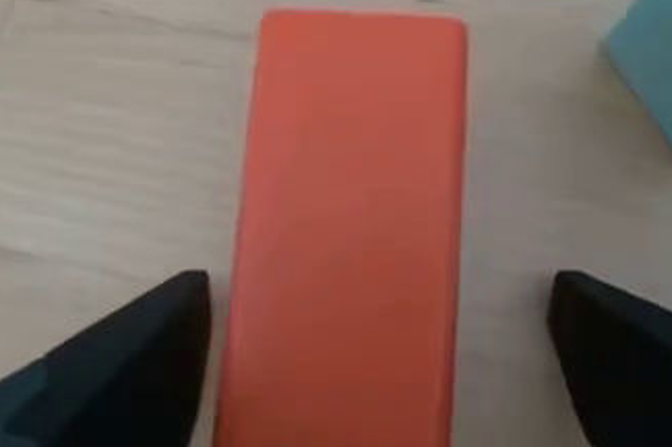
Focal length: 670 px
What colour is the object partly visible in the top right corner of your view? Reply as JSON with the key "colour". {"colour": "teal"}
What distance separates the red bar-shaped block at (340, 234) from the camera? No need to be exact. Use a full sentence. The red bar-shaped block at (340, 234) sits 93mm from the camera.
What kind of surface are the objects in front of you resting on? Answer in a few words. A light wooden surface
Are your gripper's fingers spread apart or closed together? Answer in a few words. Spread apart
